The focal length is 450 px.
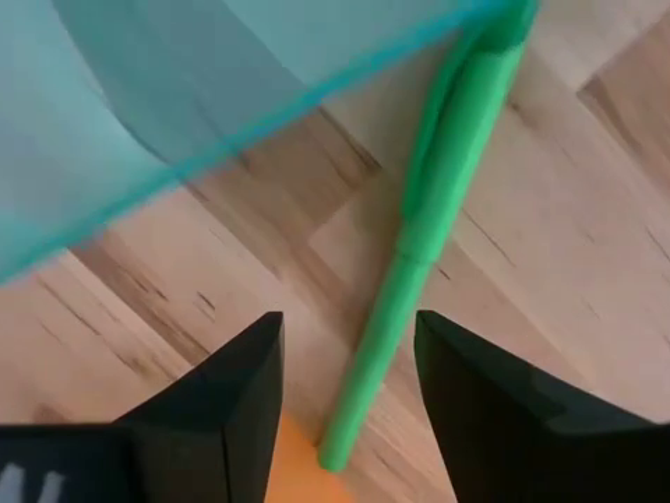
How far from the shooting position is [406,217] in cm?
12.0

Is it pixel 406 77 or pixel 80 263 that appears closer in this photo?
pixel 406 77

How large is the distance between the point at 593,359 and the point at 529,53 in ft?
0.278

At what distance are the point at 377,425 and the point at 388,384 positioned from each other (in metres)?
0.016

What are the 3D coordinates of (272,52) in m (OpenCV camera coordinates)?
(-0.016, -0.051, 0.115)

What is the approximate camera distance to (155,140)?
0.415 feet

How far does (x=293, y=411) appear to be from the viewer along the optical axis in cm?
14.7

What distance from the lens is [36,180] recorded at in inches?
5.34

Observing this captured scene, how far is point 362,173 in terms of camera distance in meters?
0.122

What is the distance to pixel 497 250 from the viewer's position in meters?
0.124

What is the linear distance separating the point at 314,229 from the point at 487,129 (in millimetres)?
51

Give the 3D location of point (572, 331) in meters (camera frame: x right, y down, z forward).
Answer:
(0.066, 0.022, 0.129)

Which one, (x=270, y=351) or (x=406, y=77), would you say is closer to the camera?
(x=270, y=351)

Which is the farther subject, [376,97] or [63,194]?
[63,194]

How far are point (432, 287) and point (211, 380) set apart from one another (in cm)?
7.7

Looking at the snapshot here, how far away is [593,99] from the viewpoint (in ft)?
0.360

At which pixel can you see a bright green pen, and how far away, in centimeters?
(416,252), 11.9 centimeters

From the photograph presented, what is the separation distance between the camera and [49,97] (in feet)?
0.417
